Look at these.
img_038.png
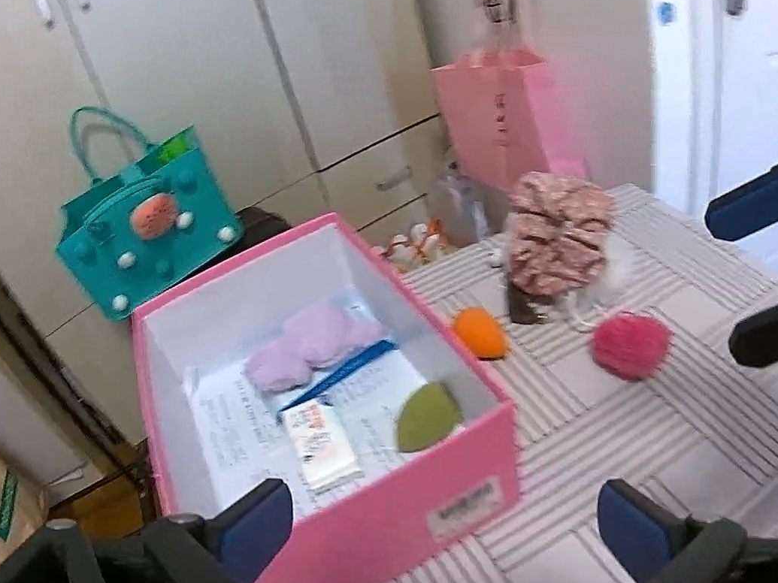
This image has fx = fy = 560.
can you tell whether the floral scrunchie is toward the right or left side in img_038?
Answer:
right
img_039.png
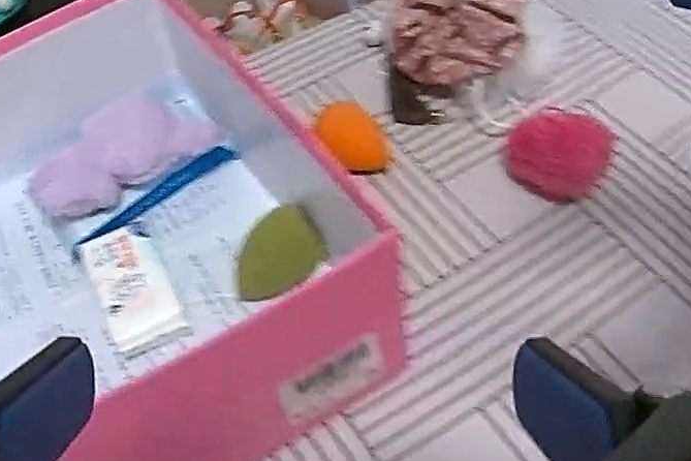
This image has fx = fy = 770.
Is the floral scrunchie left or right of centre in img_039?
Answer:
right
